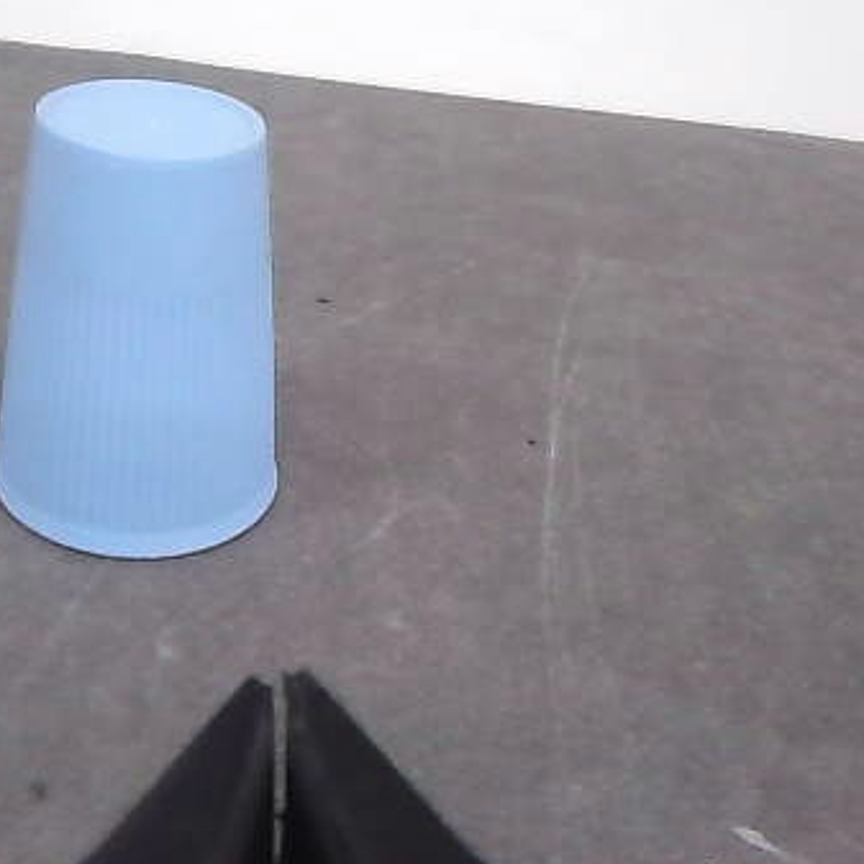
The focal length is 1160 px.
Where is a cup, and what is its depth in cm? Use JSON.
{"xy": [137, 408], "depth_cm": 29.3}
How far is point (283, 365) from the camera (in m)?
0.41
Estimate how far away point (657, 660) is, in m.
0.30
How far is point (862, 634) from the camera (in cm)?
32.0
